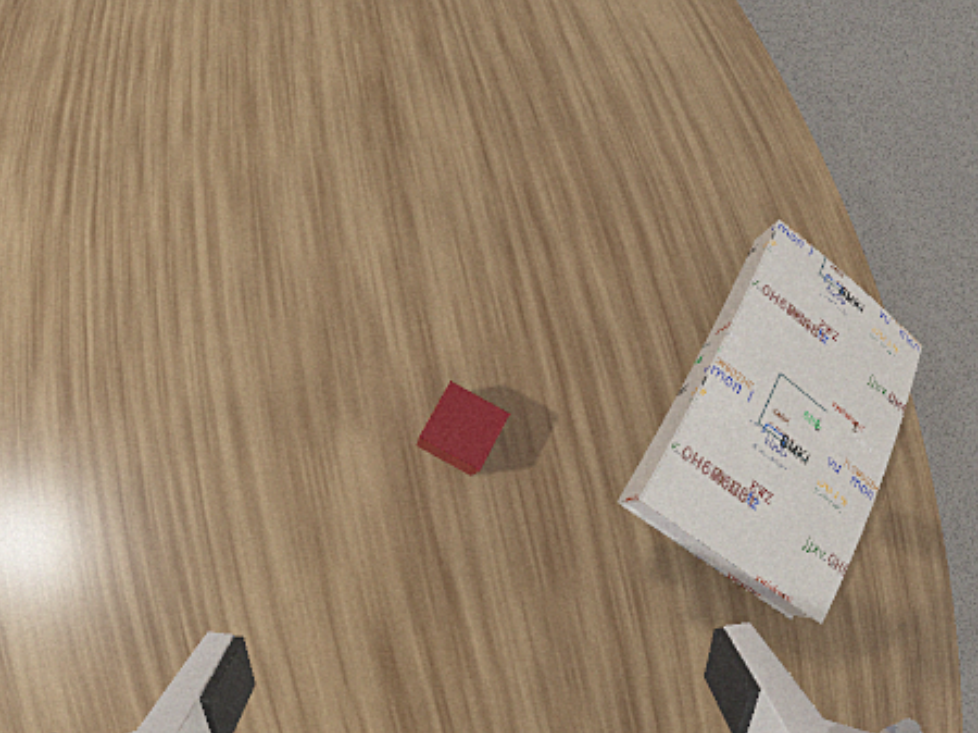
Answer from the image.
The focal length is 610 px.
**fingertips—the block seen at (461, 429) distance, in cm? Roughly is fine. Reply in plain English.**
The gap between the jaw tips and the block seen at (461, 429) is about 15 centimetres.

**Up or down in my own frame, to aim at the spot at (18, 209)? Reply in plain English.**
For the jaws to point directly at the spot at (18, 209), the camera frame direction is up.

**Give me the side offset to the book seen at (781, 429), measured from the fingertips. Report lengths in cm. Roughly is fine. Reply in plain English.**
The arm's lateral step to align the jaws with the book seen at (781, 429) is 16 centimetres right.

